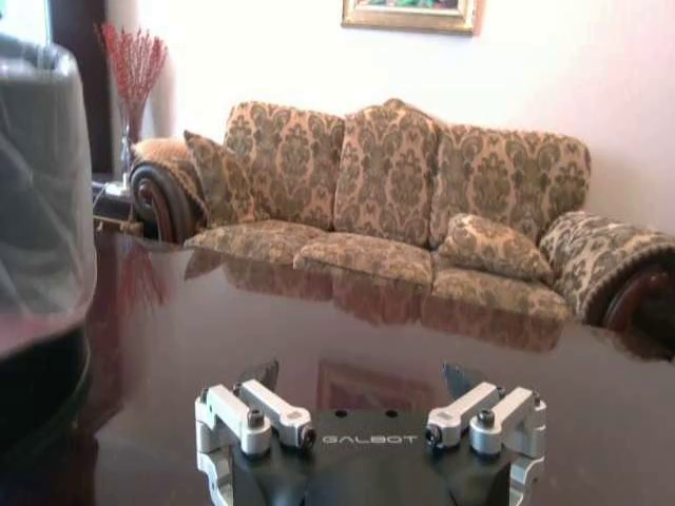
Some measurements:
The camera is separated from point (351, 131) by 1.94 m.
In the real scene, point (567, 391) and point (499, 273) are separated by 0.82 m, point to point.
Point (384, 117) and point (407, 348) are 1.43 m apart.
